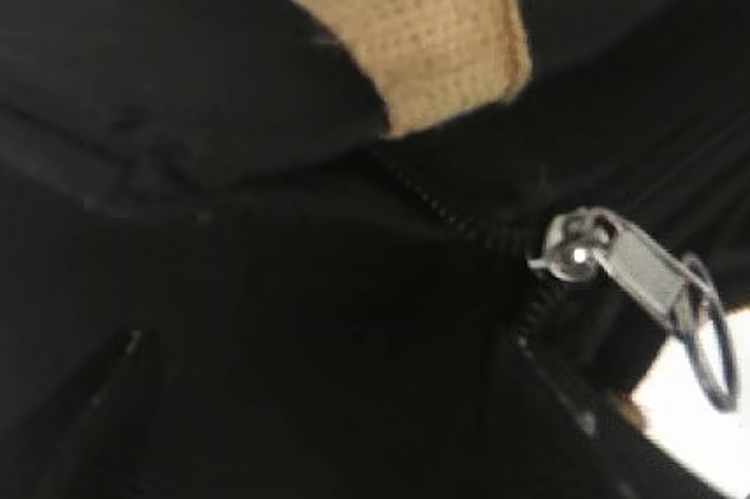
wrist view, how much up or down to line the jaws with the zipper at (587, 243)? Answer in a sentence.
The up/down offset of the zipper at (587, 243) from the tool axis, in the end effector's frame, is 20mm up.
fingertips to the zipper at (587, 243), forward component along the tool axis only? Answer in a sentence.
Measured along the approach axis, the fingertips are short of the zipper at (587, 243) by 9mm.
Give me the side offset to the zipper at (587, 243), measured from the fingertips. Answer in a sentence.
Lining my fingers up with the zipper at (587, 243) takes a sideways move of 36mm to the right.
